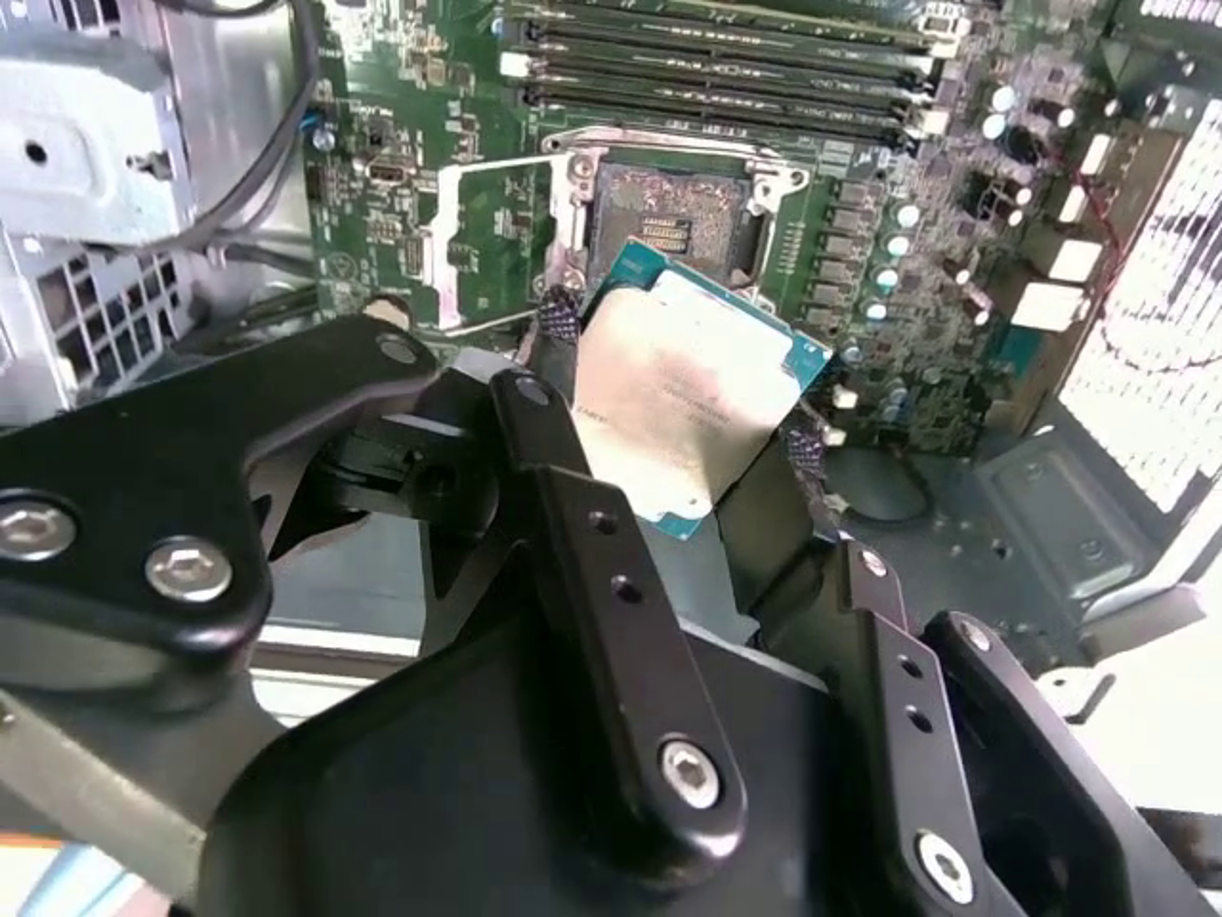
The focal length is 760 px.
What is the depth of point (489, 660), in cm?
7.1
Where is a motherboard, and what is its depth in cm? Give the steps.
Position in the image: (850, 161)
Edges: (314, 227), (1074, 227)
Size in pixels = 1074 - 314 = 760 px
Actual size ≈ 29.6 cm
Distance = focal length · actual size / size in pixels = 760 · 29.6 / 760 = 29.6 cm
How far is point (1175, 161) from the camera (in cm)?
25.1
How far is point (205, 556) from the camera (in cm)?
6.3
